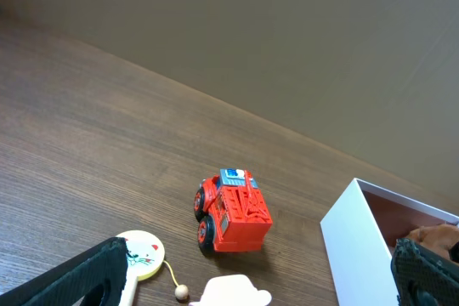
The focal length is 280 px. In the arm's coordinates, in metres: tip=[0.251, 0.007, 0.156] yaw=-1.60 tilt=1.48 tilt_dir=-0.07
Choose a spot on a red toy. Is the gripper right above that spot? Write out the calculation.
Red toy: pixel (231, 211)
Going straight down, the gripper lands: below the image
Error right in the image ≈ 0.015 m
Error up in the image ≈ 0.127 m
Image right, in the arm's axes = (cos(yaw), sin(yaw)) = (cos(-1.60), sin(-1.60)) = (-0.029, -1.000)
Image up, in the arm's axes = (-sin(yaw), cos(yaw)) = (1.000, -0.029)
Move = error right · image right + error up · image up = 0.015 · (-0.029, -1.000) + 0.127 · (1.000, -0.029) = (0.127, -0.019) m
Target = tip + move = (0.251, 0.007) + (0.127, -0.019) = (0.378, -0.012) m
Distance to move = √(0.127² + (-0.019)²) = 0.128 m
Lined up (within 0.02 m)? 0.128 ≥ 0.02, so no
